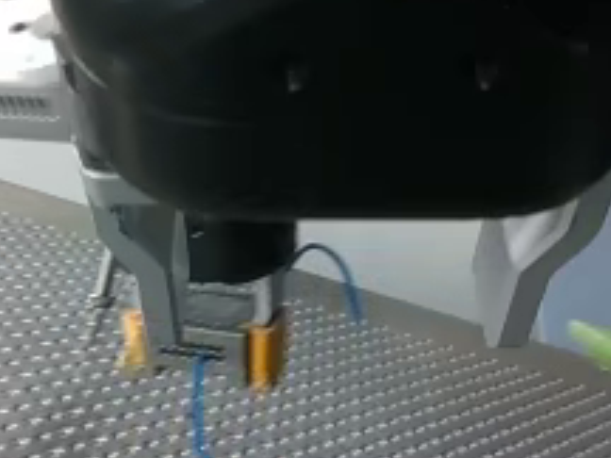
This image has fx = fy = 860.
[request] How far do you reckon pixel (343, 289) is from pixel (422, 411)?
(A) 13.7 in (B) 27.2 in (C) 6.9 in (D) 3.5 in
[reply] C
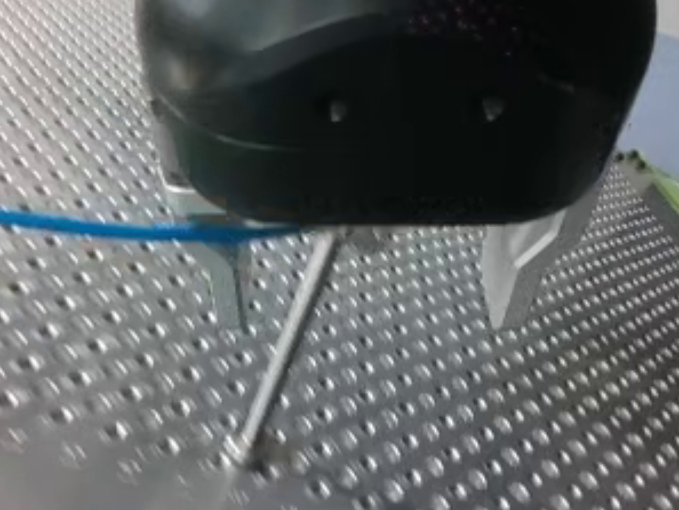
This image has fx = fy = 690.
[request] How far do you reckon the thin post located at (282, 367) is from pixel (289, 305)?
(A) 4.4 in (B) 6.6 in
[reply] A
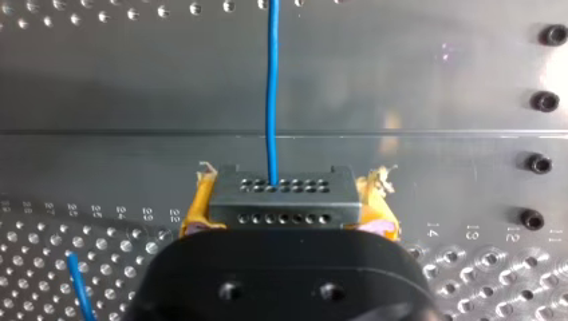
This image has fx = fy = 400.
[request] How far do you reckon the connector located at (281, 194) is from pixel (304, 285)?
(A) 0.5 in (B) 3.4 in (C) 1.8 in (D) 1.0 in
[reply] C
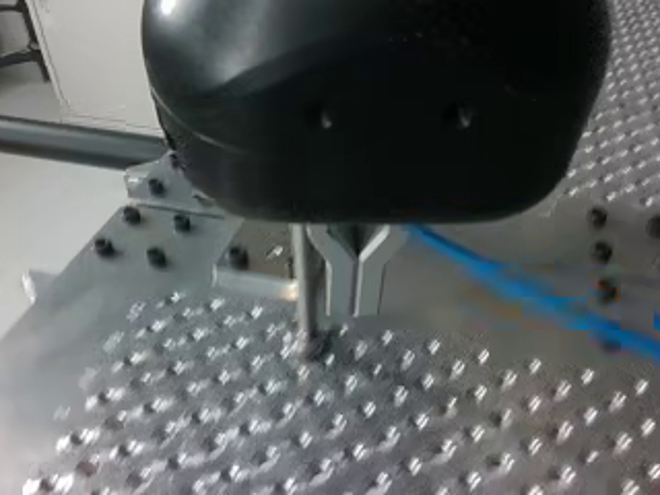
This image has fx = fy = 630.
[request] How far do you reckon the thin post located at (306, 289) is from pixel (85, 374)?
(A) 4.0 in (B) 6.9 in
[reply] A
